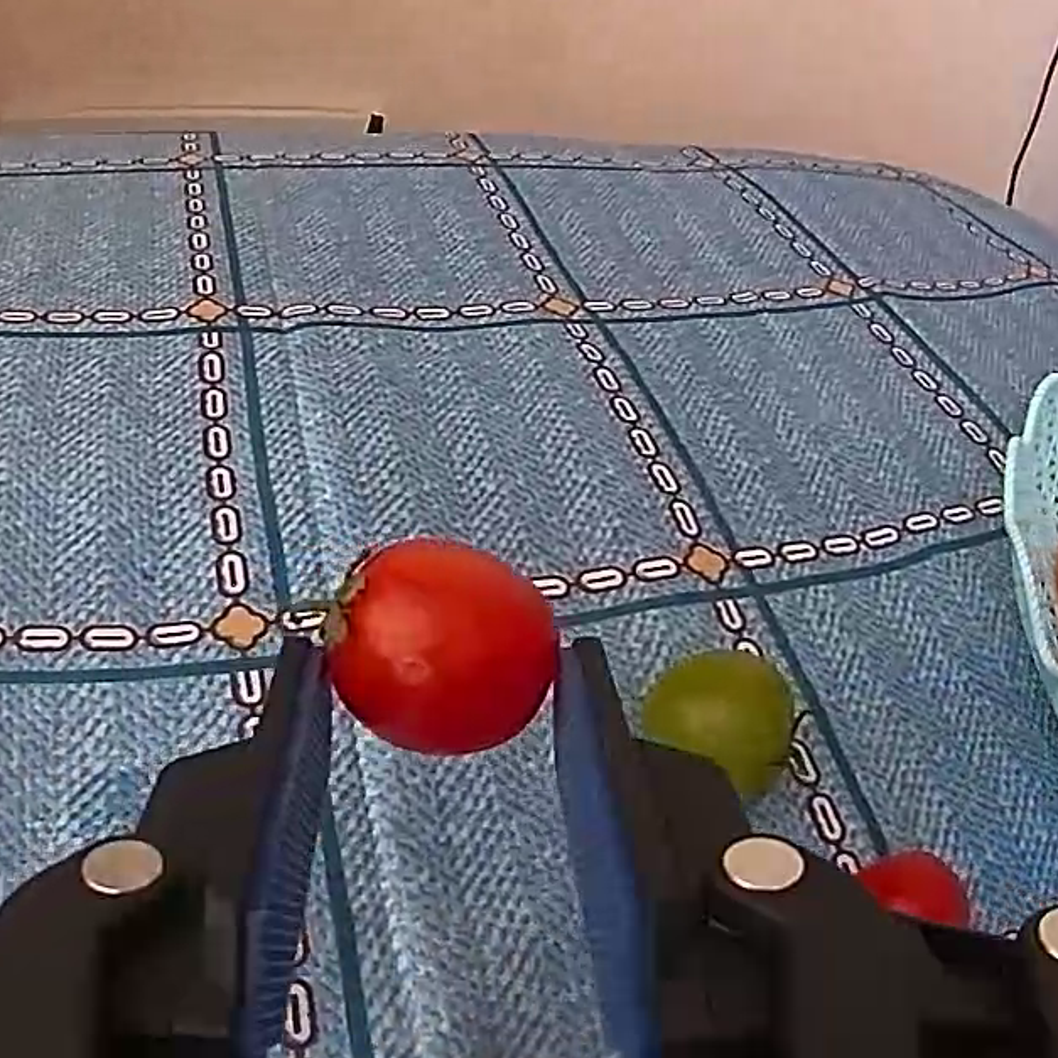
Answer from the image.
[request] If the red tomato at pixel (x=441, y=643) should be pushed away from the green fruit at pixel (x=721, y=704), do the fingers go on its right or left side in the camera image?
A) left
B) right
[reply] B)
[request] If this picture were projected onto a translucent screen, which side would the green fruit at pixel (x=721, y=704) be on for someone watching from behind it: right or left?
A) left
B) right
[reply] A)
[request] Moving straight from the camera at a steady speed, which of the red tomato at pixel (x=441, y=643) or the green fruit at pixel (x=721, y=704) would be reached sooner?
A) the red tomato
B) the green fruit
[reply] A)
